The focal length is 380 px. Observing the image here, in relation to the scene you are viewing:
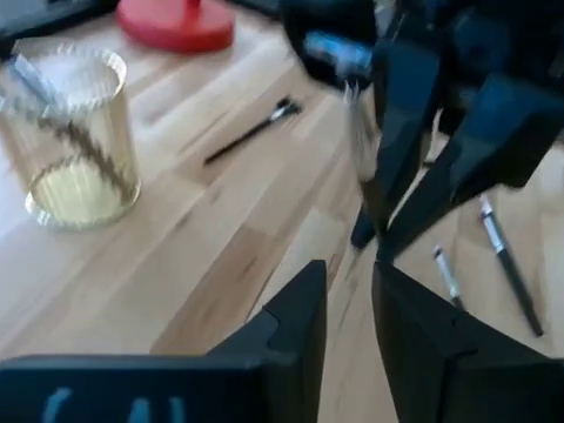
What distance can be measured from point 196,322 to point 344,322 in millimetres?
104

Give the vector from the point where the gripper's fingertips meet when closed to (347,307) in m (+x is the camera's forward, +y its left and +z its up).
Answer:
(0.176, -0.028, -0.052)

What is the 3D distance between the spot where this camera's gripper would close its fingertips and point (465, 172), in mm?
61

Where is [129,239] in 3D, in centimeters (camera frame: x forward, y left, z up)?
(29.7, 11.3, -2.1)

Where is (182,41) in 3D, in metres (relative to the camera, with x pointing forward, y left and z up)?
(0.481, 0.120, 0.208)

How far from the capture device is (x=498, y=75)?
0.463ft

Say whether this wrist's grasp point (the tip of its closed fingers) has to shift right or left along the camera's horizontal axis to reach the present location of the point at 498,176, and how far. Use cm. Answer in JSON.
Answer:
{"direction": "right", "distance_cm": 6.9}

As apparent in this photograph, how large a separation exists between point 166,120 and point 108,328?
0.22 m

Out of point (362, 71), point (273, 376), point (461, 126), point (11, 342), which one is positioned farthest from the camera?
point (11, 342)

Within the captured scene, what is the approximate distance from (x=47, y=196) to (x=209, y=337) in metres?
0.15

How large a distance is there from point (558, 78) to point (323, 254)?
21.2 cm

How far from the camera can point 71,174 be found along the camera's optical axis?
265 mm

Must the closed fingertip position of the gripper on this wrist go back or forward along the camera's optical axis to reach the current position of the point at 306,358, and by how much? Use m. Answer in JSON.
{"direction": "back", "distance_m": 0.049}

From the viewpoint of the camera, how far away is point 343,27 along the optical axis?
176 mm

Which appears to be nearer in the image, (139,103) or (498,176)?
(498,176)

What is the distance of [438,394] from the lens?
6.1 centimetres

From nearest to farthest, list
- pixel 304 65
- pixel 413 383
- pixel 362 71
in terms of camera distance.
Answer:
pixel 413 383 → pixel 362 71 → pixel 304 65

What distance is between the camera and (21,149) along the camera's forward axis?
0.819ft

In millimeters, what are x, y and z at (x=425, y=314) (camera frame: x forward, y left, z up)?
(71, -28, -20)

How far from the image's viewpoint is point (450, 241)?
0.35 metres

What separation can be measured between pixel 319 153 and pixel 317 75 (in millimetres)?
195

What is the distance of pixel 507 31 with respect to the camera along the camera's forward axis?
0.14 metres

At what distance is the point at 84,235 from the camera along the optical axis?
293 mm

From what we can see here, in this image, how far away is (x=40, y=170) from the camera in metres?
0.26

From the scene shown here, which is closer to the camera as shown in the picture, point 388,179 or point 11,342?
point 388,179

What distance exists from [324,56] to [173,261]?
18.2cm

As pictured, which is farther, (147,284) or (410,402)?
(147,284)
